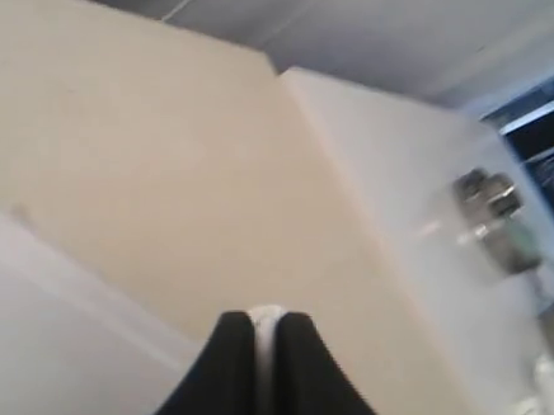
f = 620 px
**Need the camera-distance difference: the surface at <239, 131> minus the surface at <229, 399>. Answer in centimetres.**
51 cm

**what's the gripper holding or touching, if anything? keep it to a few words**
something whitish, too blurry to tell

**What's the camera depth reading for the surface at <411, 270>? Answer in centimetres.**
75 cm

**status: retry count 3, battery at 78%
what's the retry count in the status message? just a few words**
3 retries

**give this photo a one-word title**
blur

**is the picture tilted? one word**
yes

**What depth does the camera see the point at <266, 358> at? Answer in centimetres.**
10 cm

